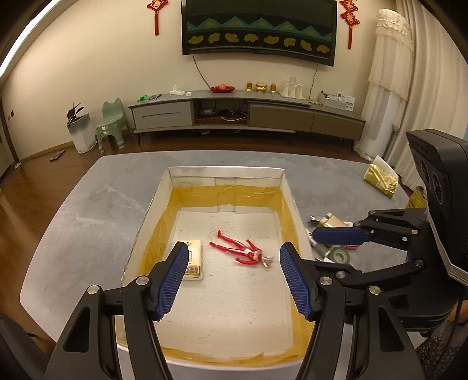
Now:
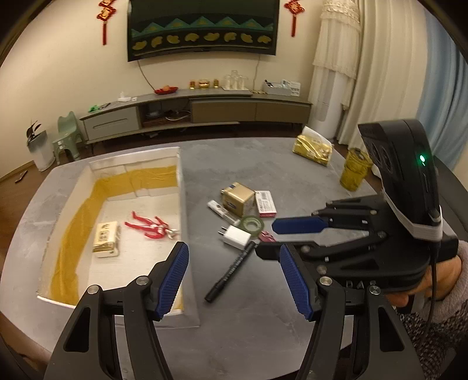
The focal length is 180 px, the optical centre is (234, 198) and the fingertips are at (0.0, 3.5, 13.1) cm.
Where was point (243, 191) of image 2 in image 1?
[336, 222]
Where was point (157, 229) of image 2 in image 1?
[252, 255]
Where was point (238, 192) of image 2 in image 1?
[332, 223]
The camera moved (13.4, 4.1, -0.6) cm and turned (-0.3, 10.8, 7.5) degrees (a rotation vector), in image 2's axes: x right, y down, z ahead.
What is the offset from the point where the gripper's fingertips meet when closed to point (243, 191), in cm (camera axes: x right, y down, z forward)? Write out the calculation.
Match in image 1: (336, 222)
Lens distortion: too large to triangulate
Depth ≈ 36.4 cm
Right of the camera = (x - centre x) * depth / focal length = (243 - 234) * 36.4 / 180 = 1.8 cm
Down from the camera = (y - centre y) * depth / focal length = (191 - 198) * 36.4 / 180 = -1.4 cm
Offset = (right, down, depth) - fingertips = (1.8, -1.4, 36.4) - (0.0, 3.5, 13.1) = (1.8, -4.9, 23.3) cm
Between the fingers? no
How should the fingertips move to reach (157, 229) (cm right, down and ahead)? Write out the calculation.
Match in image 1: (252, 255)
Lens distortion: too large to triangulate
Depth ≈ 32.7 cm
Right of the camera ≈ -14.9 cm
Down from the camera ≈ 6.1 cm
Offset = (right, down, depth) - fingertips = (-14.9, 6.1, 32.7) - (0.0, 3.5, 13.1) = (-14.9, 2.6, 19.6) cm
Between the fingers? no
